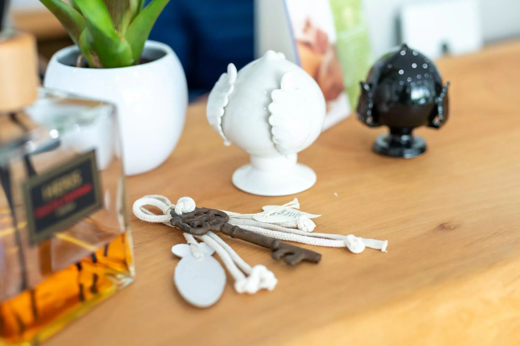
- How long is the antique metal key at (221, 225) in actual size?
- Best guess, 10.9cm.
- From where this photo was taken, how far away is the white ceramic planter at (133, 100)?
- Close to 63.7cm.
- width of the white ceramic planter at (133, 100)?
- roughly 11.6cm
